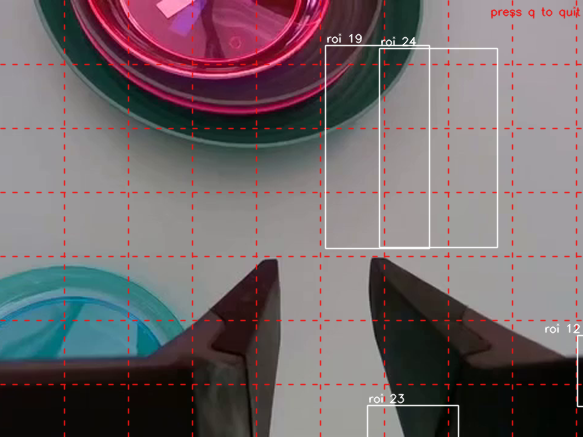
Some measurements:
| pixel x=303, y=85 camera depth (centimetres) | 25.9 |
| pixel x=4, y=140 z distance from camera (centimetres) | 24.7 |
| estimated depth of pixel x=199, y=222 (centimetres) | 25.9 |
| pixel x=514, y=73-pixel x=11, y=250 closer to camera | pixel x=11, y=250 |
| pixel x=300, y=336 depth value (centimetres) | 25.4 |
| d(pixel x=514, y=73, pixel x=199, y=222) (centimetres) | 28.1 |
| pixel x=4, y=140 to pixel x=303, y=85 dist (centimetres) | 19.6 |
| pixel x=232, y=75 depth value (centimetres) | 25.2 |
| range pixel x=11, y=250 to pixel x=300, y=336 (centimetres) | 18.5 |
